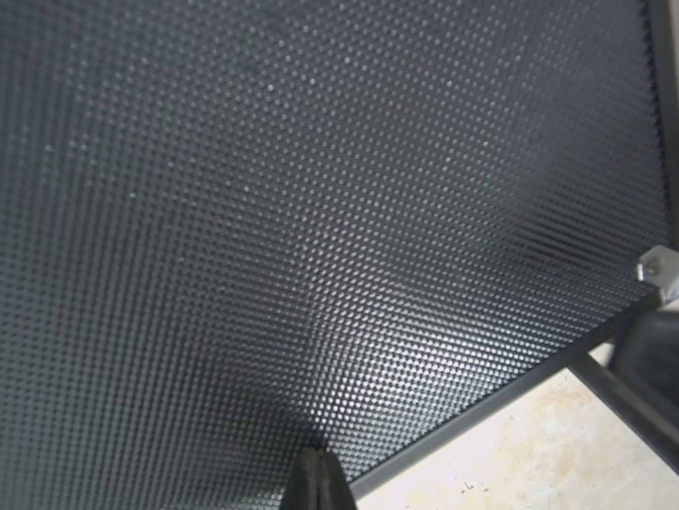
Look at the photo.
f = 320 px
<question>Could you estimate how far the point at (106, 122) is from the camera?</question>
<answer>2.4 in</answer>
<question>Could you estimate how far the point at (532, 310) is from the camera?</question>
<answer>4.3 in</answer>
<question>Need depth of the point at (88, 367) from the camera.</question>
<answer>3.0 in</answer>
